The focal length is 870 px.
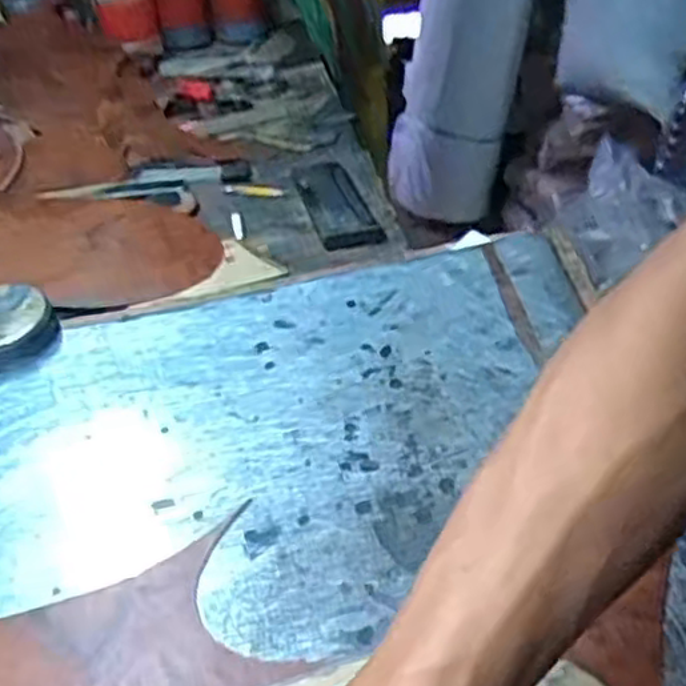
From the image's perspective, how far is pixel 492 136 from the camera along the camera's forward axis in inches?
92.34

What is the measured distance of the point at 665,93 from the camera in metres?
1.94

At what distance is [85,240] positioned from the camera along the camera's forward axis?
30.91 inches

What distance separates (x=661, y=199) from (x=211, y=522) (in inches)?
61.49

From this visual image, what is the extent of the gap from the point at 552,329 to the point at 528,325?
0.02 m

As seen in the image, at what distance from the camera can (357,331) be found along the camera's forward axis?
0.63 meters

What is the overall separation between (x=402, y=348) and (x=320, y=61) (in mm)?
654

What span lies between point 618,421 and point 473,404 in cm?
26.8

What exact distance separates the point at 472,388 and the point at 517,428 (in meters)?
0.25

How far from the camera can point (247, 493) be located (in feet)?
1.73

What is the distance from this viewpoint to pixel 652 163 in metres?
1.83

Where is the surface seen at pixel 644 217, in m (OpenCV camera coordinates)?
(0.642, -0.266, 1.816)

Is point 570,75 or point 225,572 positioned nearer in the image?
point 225,572

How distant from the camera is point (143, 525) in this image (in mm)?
518

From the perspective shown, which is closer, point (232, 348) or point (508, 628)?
point (508, 628)

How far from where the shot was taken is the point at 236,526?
0.51 metres

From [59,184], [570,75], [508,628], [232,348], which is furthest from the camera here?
[570,75]

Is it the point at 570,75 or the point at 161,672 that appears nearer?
the point at 161,672

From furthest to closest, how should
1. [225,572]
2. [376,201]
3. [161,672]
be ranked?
1. [376,201]
2. [225,572]
3. [161,672]

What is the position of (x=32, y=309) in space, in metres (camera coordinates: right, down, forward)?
(-0.224, -0.023, 0.654)

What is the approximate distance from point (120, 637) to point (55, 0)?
98.4 cm

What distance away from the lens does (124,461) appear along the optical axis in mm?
559

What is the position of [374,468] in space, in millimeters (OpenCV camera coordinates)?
(20, 77, 529)
